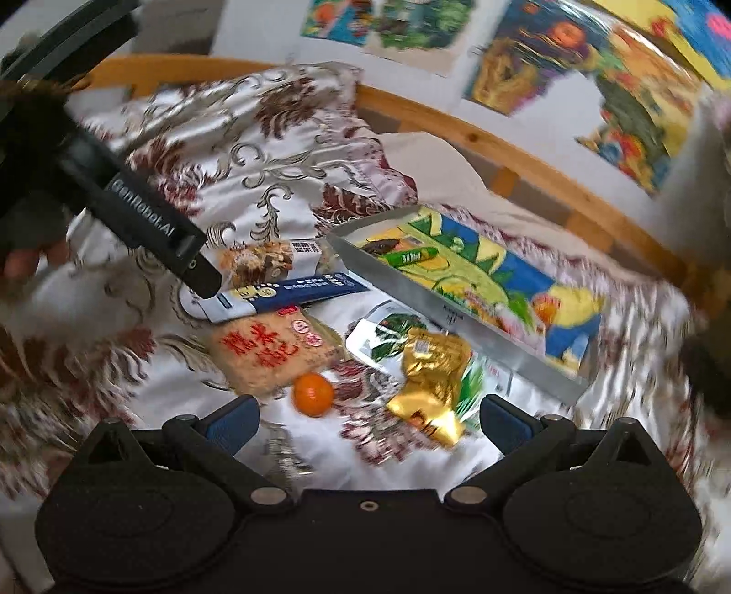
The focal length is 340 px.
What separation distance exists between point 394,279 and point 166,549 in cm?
35.7

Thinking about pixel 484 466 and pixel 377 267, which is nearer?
pixel 484 466

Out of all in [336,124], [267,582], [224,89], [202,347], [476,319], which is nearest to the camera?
[267,582]

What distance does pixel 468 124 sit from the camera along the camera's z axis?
2.211 ft

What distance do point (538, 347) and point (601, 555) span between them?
1.031ft

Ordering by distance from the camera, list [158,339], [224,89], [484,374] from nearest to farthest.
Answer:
[158,339] → [484,374] → [224,89]

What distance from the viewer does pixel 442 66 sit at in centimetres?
67.8

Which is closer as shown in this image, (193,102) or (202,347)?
(202,347)

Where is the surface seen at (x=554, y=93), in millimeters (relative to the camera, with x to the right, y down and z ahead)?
(428, -516, 585)

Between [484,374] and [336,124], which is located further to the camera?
[336,124]

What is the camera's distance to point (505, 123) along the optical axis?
2.227 ft

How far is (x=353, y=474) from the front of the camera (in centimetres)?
22.4

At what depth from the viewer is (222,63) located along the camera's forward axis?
0.504m

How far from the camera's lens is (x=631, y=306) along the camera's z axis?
486 mm

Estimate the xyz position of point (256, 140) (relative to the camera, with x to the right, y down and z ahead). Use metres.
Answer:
(-0.199, -0.306, 0.520)

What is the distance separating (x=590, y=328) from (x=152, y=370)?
1.687ft

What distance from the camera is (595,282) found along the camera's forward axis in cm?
53.8

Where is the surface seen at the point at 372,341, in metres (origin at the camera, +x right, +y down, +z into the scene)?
(0.002, 0.024, 0.323)

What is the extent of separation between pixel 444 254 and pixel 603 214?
42.2 cm

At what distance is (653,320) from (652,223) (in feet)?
1.055

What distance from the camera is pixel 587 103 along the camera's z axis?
55.5cm

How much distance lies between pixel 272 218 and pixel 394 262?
17.2cm

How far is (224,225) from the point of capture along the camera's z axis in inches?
13.63
